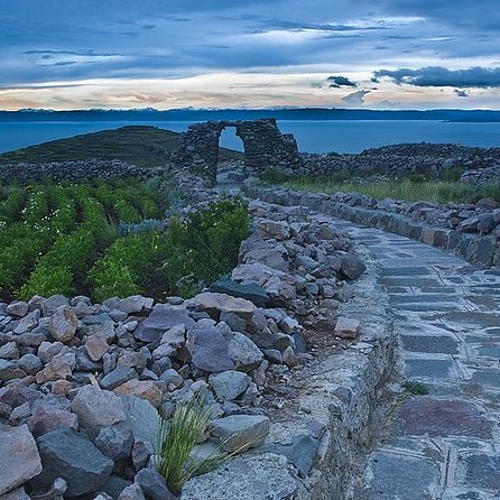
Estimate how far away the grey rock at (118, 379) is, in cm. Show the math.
Opposite edges: (99, 386), (134, 369)
Physical size: about 19.1 cm
Apparent size = sqrt((134 - 99)^2 + (386 - 369)^2) = 39 px
Focal length: about 680 px
Distance from the camera = focal length * physical size / apparent size = 680 * 19.1 / 39 = 333.0 cm
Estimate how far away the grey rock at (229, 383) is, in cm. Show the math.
Opposite edges: (208, 381), (251, 381)
Physical size: about 22.4 cm
Apparent size = 251 - 208 = 43 px
Distance from the camera = focal length * physical size / apparent size = 680 * 22.4 / 43 = 354.2 cm
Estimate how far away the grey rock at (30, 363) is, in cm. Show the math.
Opposite edges: (22, 356), (38, 370)
Physical size: about 11.3 cm
Apparent size = sqrt((38 - 22)^2 + (370 - 356)^2) = 21 px
Distance from the camera = focal length * physical size / apparent size = 680 * 11.3 / 21 = 365.9 cm
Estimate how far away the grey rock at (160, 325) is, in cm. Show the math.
Opposite edges: (133, 336), (188, 311)
Physical size: about 35.9 cm
Apparent size = sqrt((188 - 133)^2 + (336 - 311)^2) = 60 px
Distance from the camera = focal length * physical size / apparent size = 680 * 35.9 / 60 = 406.9 cm
